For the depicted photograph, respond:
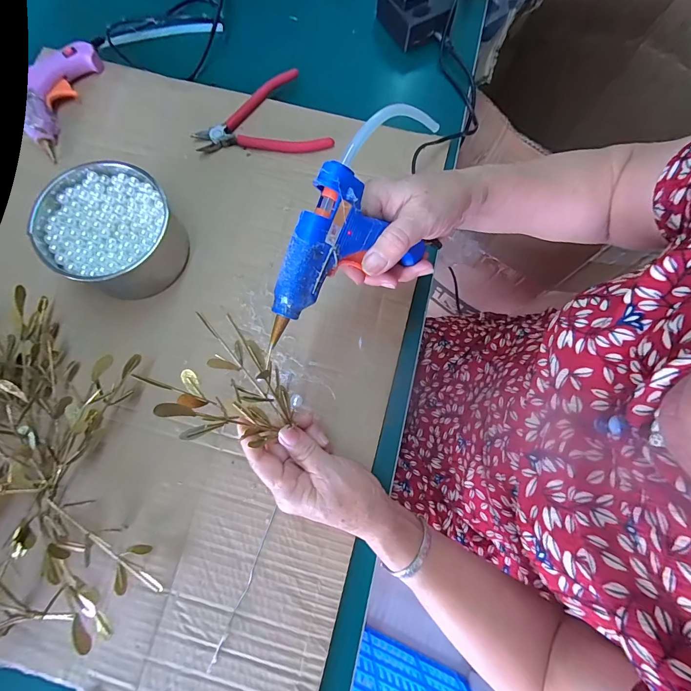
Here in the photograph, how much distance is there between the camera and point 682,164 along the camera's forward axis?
0.794 feet

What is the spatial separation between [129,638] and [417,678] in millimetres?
870

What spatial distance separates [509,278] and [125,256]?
0.612 meters

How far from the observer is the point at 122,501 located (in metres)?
0.328

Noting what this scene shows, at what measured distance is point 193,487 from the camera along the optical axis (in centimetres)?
33.3

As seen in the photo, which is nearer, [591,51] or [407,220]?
[407,220]

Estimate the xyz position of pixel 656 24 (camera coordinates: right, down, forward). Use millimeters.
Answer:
(617, -636, 700)

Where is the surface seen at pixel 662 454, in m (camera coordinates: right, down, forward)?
(0.155, 0.053, 0.172)

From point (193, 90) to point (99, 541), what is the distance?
505 millimetres

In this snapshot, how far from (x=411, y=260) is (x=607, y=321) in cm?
14.2

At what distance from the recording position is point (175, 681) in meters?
0.297

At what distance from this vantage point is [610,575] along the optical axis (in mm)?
198

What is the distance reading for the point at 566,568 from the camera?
0.230 metres

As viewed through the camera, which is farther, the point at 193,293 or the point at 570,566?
the point at 193,293

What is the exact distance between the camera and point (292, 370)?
358 mm

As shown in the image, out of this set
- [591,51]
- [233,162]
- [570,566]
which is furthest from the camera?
[591,51]

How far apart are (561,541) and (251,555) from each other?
0.828ft

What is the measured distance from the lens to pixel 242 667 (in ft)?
0.994

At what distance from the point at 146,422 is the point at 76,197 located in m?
0.232

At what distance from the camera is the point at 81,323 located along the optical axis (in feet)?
1.236

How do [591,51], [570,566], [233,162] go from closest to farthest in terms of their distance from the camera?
[570,566], [233,162], [591,51]

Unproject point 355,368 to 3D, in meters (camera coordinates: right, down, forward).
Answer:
(0.010, 0.024, 0.360)

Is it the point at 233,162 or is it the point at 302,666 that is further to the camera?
the point at 233,162
